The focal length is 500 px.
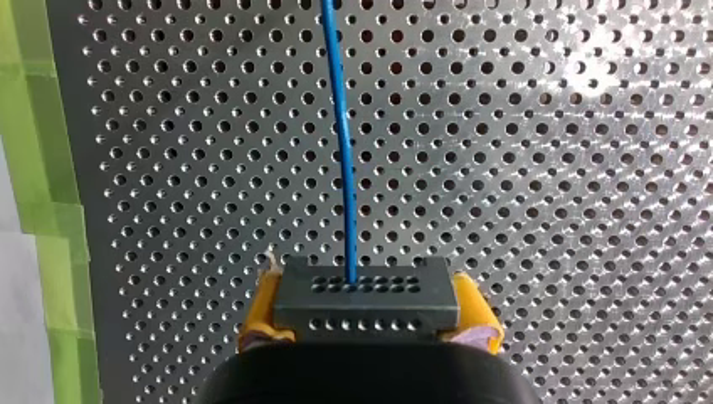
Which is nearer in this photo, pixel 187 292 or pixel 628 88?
pixel 628 88

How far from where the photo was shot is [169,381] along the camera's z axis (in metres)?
0.425

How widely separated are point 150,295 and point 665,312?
0.397 m

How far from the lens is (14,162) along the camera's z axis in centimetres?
37.2

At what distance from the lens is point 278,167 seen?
1.195ft

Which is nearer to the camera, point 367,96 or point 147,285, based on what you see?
point 367,96

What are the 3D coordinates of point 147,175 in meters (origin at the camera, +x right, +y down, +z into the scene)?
(-0.156, -0.030, 0.374)

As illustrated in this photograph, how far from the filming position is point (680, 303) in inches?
15.02

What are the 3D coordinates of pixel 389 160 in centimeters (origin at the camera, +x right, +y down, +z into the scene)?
(2.2, -4.0, 36.0)

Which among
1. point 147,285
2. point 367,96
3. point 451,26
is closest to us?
point 451,26

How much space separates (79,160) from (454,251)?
283mm

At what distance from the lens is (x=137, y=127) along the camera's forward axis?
0.362m

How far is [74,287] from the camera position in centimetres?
40.2

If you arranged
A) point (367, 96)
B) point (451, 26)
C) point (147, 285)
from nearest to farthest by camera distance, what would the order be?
point (451, 26) < point (367, 96) < point (147, 285)

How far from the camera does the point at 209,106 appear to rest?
353mm

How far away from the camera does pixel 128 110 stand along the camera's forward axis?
1.174 feet

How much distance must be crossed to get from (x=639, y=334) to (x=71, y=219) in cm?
44.2

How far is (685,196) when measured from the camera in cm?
35.7

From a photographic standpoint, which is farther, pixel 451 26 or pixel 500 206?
pixel 500 206

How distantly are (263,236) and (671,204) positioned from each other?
29.5 cm

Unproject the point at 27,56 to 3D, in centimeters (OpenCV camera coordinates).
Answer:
(-22.8, -11.0, 34.9)

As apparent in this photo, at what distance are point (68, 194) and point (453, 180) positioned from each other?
0.932ft

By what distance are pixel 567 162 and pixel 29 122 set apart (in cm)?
38.2
